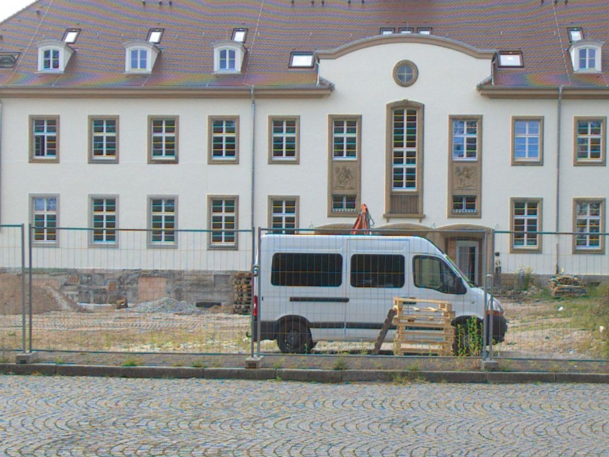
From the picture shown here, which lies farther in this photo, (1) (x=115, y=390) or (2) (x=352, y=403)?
(1) (x=115, y=390)

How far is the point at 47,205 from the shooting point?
51.2 metres

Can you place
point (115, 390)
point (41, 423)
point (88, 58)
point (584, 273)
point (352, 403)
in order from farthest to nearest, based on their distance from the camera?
point (88, 58)
point (584, 273)
point (115, 390)
point (352, 403)
point (41, 423)

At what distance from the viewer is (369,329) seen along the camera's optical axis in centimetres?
2072

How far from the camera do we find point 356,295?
20.8 m

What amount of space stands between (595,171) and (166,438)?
42373mm

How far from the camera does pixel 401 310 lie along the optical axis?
2066 cm

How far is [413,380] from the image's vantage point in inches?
580

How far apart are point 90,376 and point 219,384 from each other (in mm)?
2423

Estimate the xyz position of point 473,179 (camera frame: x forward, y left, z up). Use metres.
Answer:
(48.86, -8.10, 2.25)

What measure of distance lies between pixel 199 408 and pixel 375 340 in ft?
33.0

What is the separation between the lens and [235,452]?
823 cm

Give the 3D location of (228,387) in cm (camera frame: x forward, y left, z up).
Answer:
(1334, 100, -199)

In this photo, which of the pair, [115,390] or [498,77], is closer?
[115,390]

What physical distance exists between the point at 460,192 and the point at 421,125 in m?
3.59

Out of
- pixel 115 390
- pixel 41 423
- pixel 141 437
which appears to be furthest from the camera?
pixel 115 390

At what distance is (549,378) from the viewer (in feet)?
48.0

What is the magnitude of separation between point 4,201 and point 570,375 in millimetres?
41202

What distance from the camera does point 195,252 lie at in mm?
50130

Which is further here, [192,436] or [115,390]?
[115,390]

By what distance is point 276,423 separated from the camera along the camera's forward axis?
9664mm

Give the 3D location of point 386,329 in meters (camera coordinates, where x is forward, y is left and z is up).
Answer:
(17.82, -1.44, -1.69)

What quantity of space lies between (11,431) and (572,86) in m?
42.4
